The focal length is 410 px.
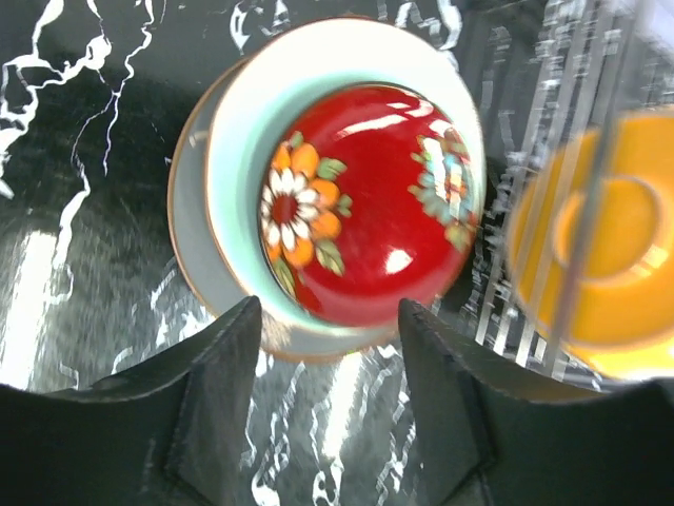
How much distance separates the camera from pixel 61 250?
24.4 centimetres

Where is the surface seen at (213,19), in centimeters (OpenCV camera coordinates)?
(-8.2, -15.5, 26.5)

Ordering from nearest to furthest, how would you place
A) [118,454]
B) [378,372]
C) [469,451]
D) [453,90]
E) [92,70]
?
[118,454] → [469,451] → [92,70] → [453,90] → [378,372]

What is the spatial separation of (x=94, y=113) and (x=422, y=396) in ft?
0.81

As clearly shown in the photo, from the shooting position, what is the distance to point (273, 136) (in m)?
0.23

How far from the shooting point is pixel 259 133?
0.23m

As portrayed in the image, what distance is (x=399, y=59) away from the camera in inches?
9.89

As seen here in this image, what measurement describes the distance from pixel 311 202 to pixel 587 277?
0.660ft

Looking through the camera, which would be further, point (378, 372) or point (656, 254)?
point (378, 372)

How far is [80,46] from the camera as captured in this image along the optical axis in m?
0.24

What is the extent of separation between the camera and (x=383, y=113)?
0.26m

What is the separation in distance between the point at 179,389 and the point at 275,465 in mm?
291

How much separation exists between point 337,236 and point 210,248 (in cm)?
8.1

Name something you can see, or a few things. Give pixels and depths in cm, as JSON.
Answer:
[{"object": "red floral plate", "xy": [358, 200], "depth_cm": 27.1}]

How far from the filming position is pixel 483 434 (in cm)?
6.8

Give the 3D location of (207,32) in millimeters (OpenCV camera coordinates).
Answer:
(-85, -146, 265)

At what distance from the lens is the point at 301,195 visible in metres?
0.25

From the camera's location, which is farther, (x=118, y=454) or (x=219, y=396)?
(x=219, y=396)
